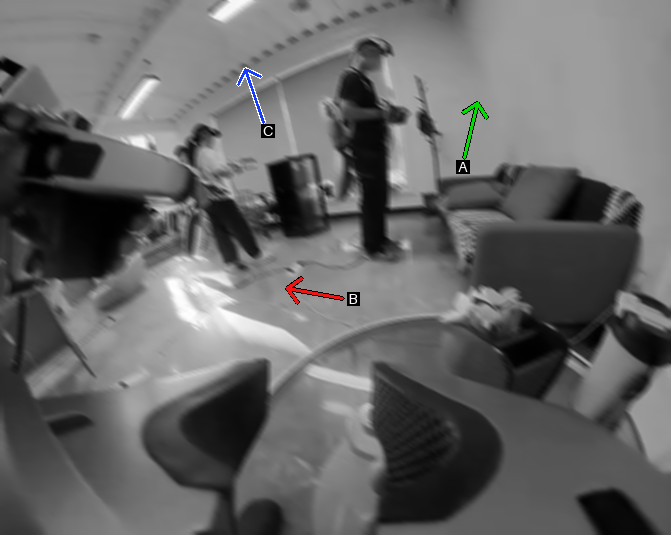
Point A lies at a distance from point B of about 10.1 ft.
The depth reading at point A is 6.5 ft.
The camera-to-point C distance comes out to 8.8 ft.
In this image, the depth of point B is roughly 5.4 ft.
